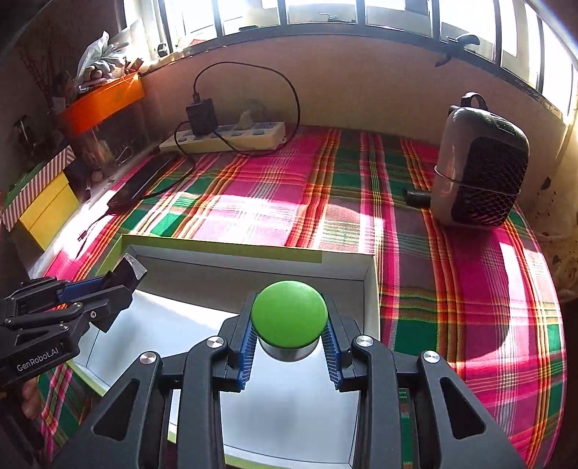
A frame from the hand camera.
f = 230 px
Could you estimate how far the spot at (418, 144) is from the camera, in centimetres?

36.0 cm

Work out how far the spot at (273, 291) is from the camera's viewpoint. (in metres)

0.103 m

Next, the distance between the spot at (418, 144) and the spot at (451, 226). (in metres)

0.240 m

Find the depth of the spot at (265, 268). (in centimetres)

18.4 cm

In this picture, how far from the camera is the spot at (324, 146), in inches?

14.0 in

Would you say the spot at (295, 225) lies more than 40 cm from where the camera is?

No

